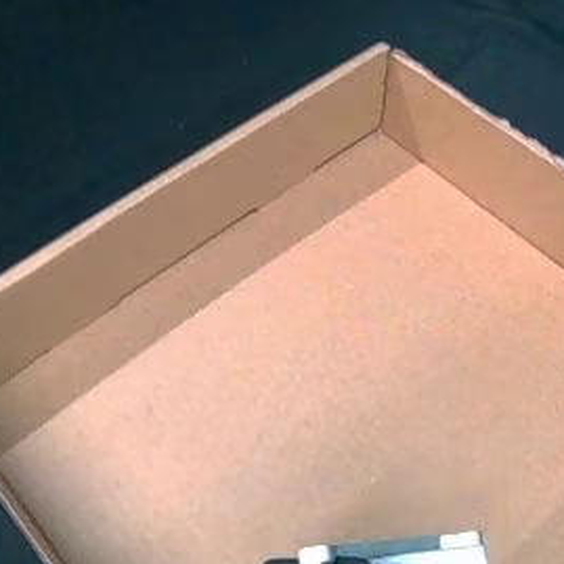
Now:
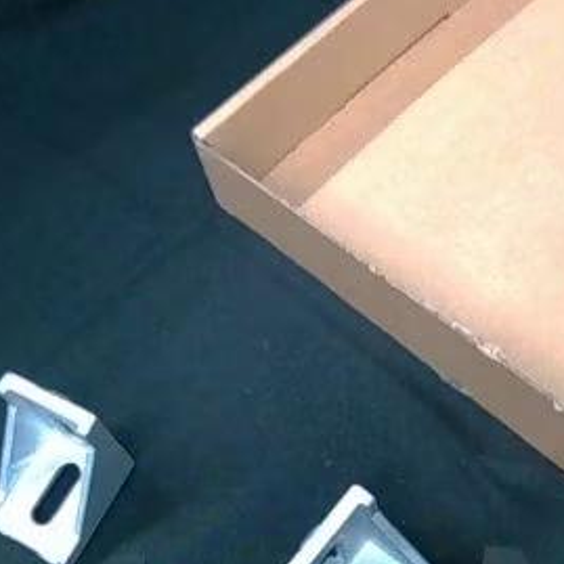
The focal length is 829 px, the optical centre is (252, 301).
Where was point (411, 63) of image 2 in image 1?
[203, 264]
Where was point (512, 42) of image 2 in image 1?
[318, 256]
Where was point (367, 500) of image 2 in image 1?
out of view
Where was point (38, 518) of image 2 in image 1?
out of view
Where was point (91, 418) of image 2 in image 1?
out of view
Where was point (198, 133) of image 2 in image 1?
out of view
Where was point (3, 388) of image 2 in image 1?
out of view
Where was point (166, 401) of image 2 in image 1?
out of view
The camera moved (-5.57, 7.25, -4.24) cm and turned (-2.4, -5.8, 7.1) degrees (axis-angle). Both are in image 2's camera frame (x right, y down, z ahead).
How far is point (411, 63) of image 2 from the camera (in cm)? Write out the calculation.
In image 1: (203, 264)
Lens distortion: small
With the camera's turn undone = (203, 264) rotated by (2.4, 5.8, -7.1) degrees = (280, 230)
Shift in y = 230 − 63 = 167 px
Pixels from centre = 230 − 301 = -71 px
Depth = (focal length × move down − pixels from centre × move ahead) / shift = (829 × 7.25 − (-71) × (-4.24)) / 167 = (6010.25 − 301.04) / 167 = 5709.21 / 167 = 34.2 cm
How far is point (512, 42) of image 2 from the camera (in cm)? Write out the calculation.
In image 1: (318, 256)
Lens distortion: small
With the camera's turn undone = (318, 256) rotated by (2.4, 5.8, -7.1) degrees = (395, 207)
Shift in y = 207 − 42 = 165 px
Pixels from centre = 207 − 301 = -94 px
Depth = (focal length × move down − pixels from centre × move ahead) / shift = (829 × 7.25 − (-94) × (-4.24)) / 165 = (6010.25 − 398.56) / 165 = 5611.69 / 165 = 34.0 cm
